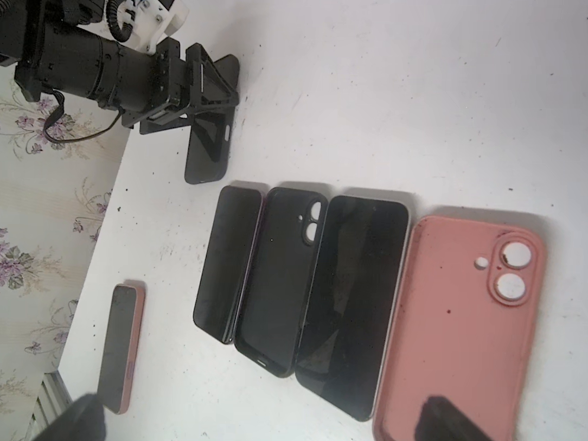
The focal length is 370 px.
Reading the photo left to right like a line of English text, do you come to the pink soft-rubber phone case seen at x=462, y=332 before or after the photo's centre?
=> after
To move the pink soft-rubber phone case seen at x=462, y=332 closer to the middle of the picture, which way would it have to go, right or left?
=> left
